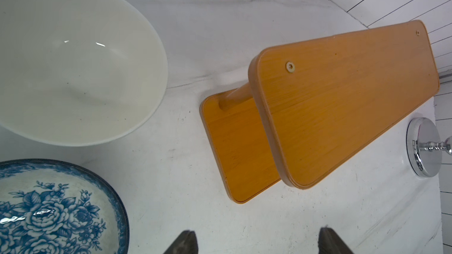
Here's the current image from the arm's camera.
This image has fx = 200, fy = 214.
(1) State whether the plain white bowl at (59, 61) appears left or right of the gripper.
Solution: Left.
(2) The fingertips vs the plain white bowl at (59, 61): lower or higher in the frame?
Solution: Lower.
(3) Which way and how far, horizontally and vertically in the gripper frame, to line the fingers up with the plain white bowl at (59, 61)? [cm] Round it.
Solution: Left: 18 cm; up: 5 cm.
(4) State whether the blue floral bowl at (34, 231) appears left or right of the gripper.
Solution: Left.
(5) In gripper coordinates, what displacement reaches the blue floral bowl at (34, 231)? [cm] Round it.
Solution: Left: 18 cm; down: 6 cm; forward: 5 cm.
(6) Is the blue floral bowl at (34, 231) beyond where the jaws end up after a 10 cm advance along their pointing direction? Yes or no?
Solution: No.
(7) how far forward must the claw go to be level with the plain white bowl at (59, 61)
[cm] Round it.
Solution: 13 cm.
